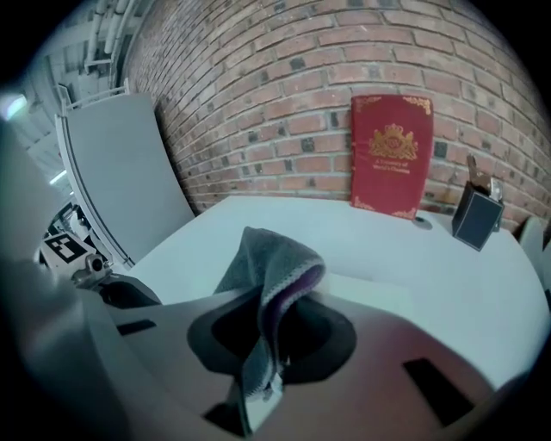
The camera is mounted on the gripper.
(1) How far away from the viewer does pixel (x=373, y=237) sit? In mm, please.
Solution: 237 mm
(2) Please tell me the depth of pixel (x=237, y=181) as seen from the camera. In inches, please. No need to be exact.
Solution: 22 in
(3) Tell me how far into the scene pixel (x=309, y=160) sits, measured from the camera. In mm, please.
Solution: 368 mm
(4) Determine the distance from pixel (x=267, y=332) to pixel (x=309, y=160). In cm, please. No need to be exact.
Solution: 41 cm
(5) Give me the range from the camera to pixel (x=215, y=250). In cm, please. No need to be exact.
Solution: 30 cm
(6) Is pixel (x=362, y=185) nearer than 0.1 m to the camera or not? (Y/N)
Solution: N
